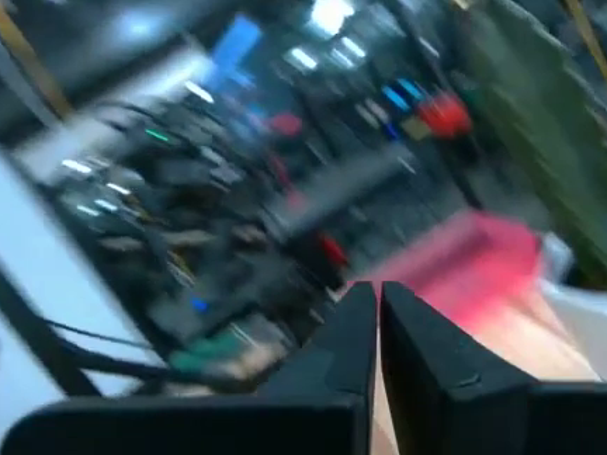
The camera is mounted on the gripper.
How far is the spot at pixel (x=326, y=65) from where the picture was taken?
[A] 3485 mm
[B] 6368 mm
A
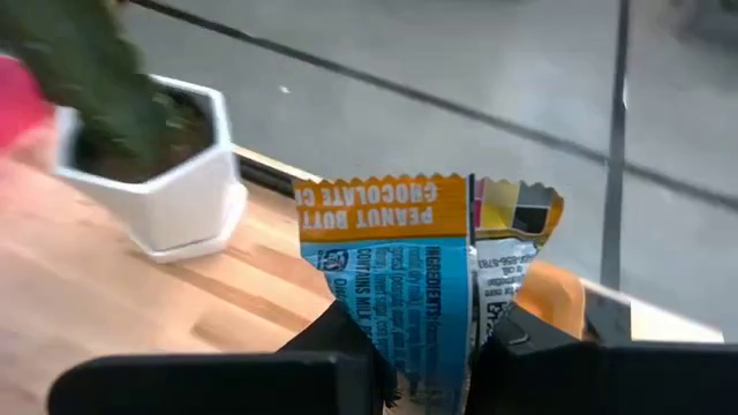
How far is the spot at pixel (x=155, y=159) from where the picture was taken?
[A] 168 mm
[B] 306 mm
B
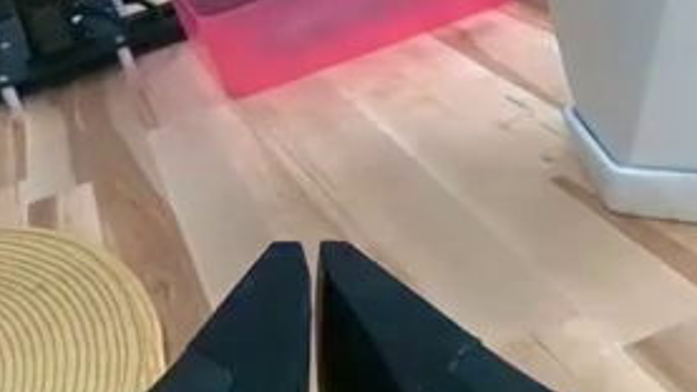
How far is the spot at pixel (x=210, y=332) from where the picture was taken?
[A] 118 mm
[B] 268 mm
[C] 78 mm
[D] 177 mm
C
